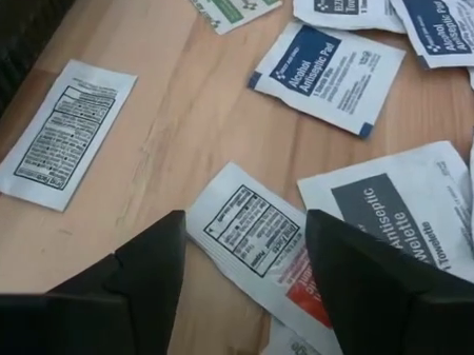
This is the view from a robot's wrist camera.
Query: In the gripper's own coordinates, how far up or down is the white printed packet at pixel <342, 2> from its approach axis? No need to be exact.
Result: You'd move 7 centimetres up.
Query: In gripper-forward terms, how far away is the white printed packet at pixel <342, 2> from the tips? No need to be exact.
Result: About 8 centimetres, forward only.
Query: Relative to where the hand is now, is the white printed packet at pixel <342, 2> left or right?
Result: right
